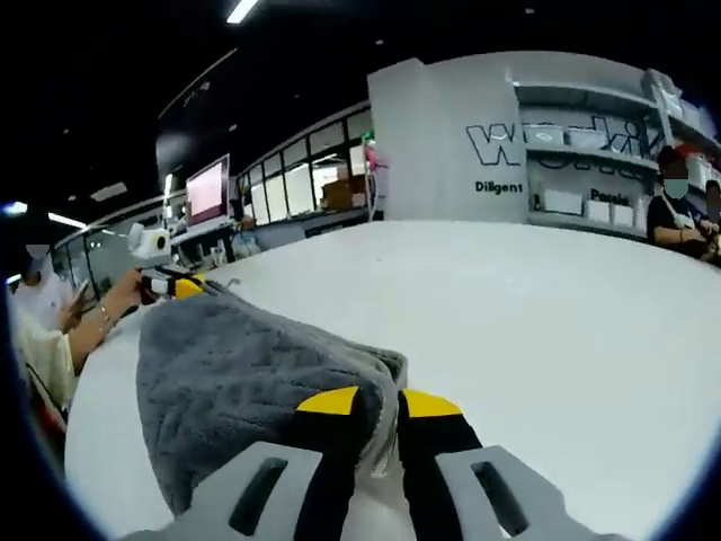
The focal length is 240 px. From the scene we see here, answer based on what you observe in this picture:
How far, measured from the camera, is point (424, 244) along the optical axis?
56.4 centimetres

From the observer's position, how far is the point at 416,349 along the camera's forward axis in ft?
0.62

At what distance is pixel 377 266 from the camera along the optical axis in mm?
424

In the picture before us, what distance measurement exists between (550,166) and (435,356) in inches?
99.46

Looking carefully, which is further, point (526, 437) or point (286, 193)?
point (286, 193)

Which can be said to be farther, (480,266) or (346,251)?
(346,251)

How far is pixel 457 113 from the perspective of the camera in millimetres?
1976

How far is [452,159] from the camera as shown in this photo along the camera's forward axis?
222.8 centimetres

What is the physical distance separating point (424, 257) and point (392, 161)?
2.46m

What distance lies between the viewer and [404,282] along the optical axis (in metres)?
0.34

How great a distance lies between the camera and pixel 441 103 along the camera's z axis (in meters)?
2.00

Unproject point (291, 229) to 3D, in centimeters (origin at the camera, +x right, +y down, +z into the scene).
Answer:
(-83.1, -52.4, 224.3)

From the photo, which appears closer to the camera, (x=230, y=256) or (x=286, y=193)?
(x=230, y=256)

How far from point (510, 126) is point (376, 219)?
6.314 ft

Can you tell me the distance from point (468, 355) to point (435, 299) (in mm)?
109

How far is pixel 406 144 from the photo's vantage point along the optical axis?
2.38 meters

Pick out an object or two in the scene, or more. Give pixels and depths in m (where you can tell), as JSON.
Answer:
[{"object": "monitor", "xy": [210, 188], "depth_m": 0.685}, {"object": "towel", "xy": [242, 366]}]

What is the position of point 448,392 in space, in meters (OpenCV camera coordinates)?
(0.049, 0.072, 0.139)
